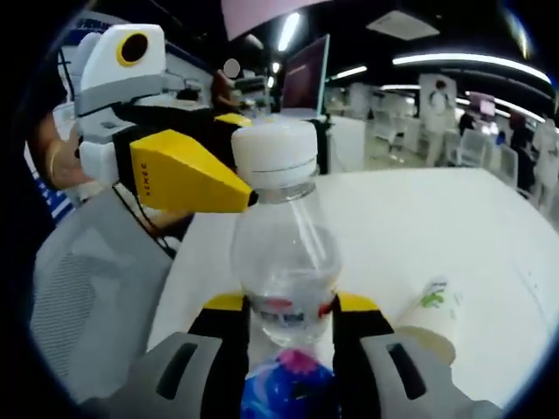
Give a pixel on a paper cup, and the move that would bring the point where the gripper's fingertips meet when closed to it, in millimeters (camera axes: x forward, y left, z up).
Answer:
(429, 319), offset (-43, -88, -20)

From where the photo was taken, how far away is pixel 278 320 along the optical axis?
0.088 m

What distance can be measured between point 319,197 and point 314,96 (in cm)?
26.9

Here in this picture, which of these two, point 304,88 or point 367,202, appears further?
point 304,88

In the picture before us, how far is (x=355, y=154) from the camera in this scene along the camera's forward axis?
1735 mm

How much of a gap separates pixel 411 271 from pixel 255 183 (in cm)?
23.0

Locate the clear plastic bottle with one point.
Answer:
(284, 271)

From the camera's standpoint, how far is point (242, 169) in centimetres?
6.7

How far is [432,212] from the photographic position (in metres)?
0.288

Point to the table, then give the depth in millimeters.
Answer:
(418, 227), 260 millimeters

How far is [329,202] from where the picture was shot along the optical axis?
13.92 inches

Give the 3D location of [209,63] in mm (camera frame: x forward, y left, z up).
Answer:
(2749, 1694, 3218)

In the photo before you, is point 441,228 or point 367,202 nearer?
point 441,228

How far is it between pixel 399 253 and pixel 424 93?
4.903 m

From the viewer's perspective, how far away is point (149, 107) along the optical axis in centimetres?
8.8

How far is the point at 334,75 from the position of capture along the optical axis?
12.543 feet

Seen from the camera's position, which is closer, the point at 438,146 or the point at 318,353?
the point at 318,353

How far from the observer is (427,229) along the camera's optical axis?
253mm

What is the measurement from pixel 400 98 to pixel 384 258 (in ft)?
16.106

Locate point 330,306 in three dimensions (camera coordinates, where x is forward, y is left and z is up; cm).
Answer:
(9.5, -2.5, -5.4)
